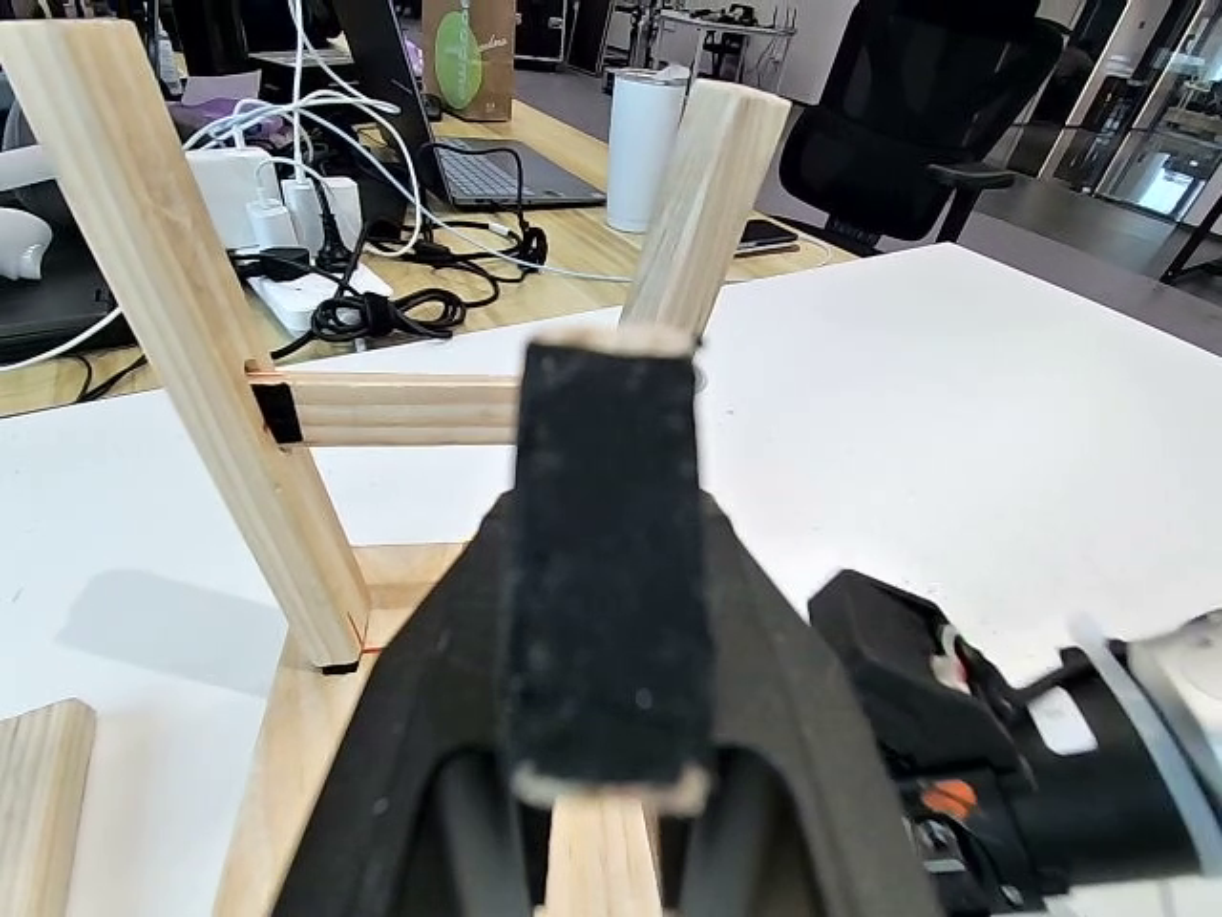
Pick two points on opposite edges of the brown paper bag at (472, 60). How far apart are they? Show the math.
Physical size ≈ 18.2 cm
Opposite edges: (424, 60), (512, 60)
Apparent size = 512 - 424 = 88 px
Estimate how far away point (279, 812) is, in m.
0.191
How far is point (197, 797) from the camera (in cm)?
21.6
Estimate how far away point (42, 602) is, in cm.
26.8
